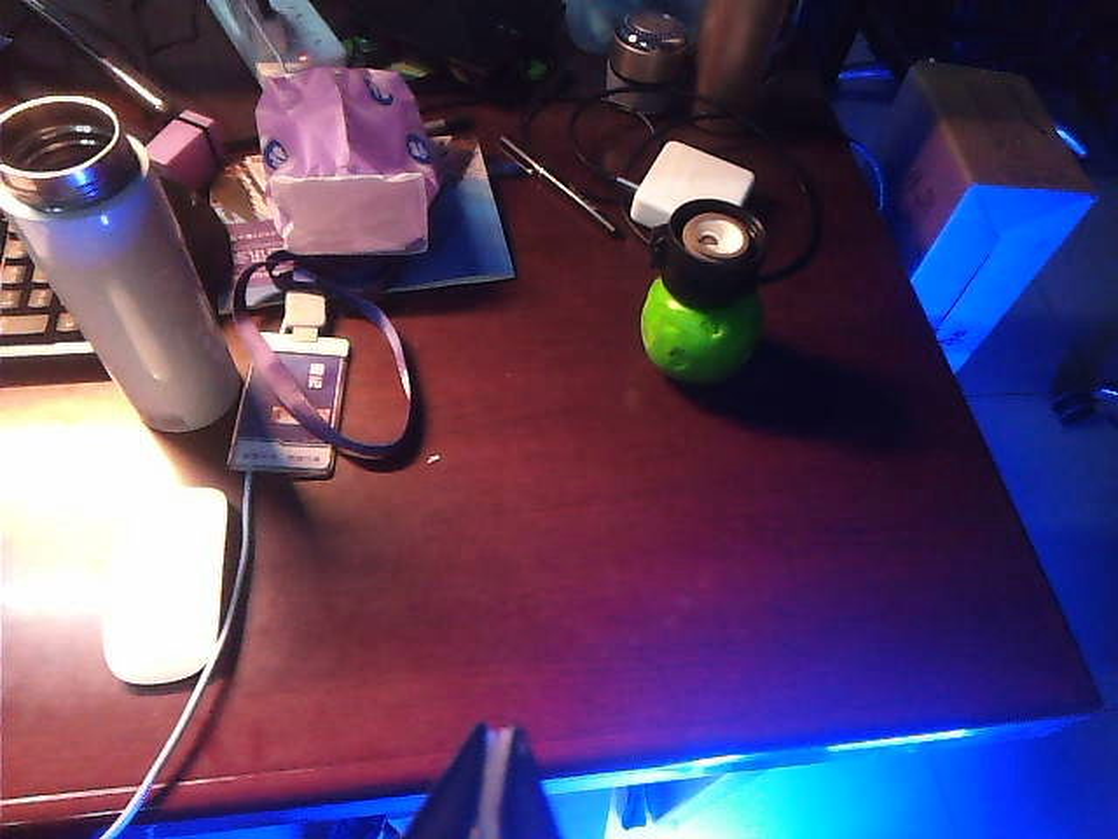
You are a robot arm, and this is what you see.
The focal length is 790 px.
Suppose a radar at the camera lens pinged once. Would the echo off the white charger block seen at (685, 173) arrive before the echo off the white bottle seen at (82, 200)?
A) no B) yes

A) no

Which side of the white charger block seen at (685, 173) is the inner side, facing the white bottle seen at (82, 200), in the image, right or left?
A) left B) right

A) left

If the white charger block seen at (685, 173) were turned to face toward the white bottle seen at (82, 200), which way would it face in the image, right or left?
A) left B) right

A) left

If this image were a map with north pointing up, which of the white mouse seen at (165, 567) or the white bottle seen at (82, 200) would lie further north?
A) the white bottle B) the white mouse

A) the white bottle

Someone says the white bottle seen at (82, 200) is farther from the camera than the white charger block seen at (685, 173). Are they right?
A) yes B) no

B) no

